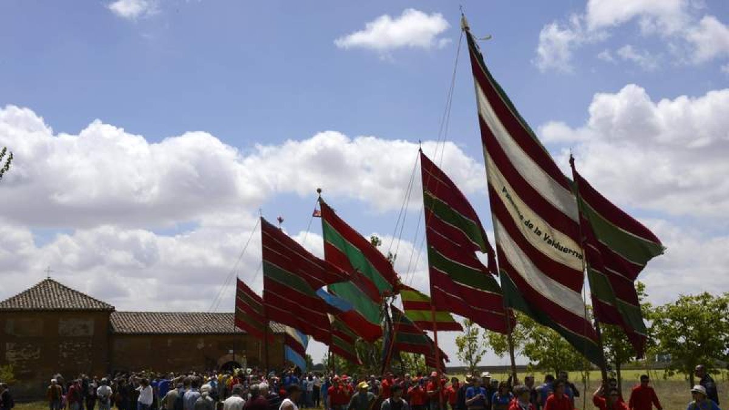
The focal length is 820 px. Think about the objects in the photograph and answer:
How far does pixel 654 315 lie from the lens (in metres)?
40.6

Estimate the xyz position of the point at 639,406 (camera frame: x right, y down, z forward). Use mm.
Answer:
(5027, 3678, 15039)

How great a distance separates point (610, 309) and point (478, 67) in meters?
5.04

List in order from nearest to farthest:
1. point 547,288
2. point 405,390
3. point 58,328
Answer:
point 547,288, point 405,390, point 58,328

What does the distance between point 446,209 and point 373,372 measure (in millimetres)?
25333

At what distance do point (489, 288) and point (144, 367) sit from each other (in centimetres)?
4716

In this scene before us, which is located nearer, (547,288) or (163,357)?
(547,288)

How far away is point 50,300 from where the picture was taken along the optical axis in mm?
57469

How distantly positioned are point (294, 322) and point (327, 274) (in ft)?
7.48

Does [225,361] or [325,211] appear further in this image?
[225,361]

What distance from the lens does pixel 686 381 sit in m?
62.4

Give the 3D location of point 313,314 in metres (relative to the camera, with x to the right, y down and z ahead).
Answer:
(-1.76, 3.81, 28.52)

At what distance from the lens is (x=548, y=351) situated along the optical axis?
4519cm

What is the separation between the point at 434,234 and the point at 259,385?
622cm

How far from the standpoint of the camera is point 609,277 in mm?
14859

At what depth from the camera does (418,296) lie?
24.8 metres

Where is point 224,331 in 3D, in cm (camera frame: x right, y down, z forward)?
(-1050, 952, 6166)

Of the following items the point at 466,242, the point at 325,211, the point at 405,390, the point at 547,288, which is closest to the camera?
the point at 547,288

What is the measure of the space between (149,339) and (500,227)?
5095 centimetres

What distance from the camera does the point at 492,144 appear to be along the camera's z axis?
13.1 meters

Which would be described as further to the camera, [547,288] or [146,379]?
[146,379]

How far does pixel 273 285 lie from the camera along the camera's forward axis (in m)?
28.8

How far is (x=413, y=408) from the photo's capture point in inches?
877
